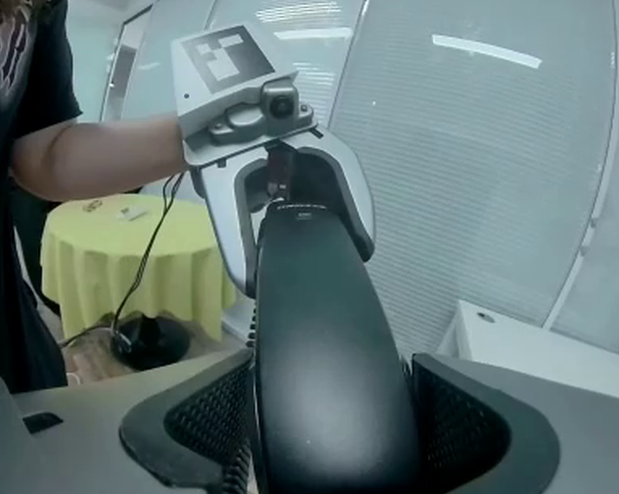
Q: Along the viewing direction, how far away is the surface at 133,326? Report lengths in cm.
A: 119.5 cm, roughly.
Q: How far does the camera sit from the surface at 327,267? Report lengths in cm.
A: It's roughly 12.5 cm from the lens.
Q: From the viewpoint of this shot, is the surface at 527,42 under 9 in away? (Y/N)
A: N
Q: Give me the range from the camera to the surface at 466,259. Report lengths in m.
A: Looks like 0.815 m.
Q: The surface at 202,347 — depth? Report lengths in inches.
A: I'd say 52.9 in.
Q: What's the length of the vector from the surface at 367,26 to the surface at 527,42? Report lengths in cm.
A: It comes to 66.3 cm.
